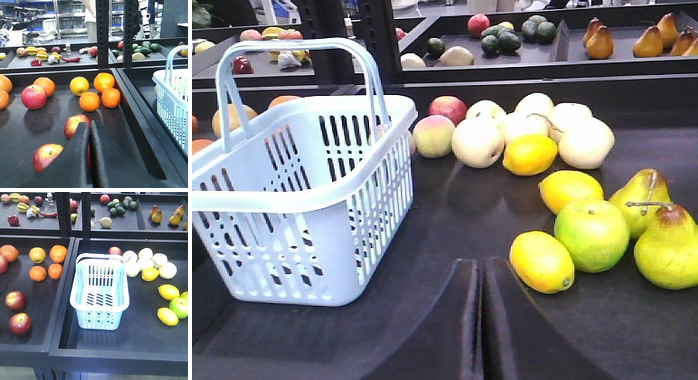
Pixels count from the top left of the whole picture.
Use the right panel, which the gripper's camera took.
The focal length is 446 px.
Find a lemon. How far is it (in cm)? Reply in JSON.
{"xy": [540, 262], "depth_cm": 45.6}
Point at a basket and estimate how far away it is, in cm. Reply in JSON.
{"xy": [281, 249], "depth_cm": 43.7}
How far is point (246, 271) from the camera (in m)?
0.46
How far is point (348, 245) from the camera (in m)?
0.45
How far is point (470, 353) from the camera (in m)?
0.07
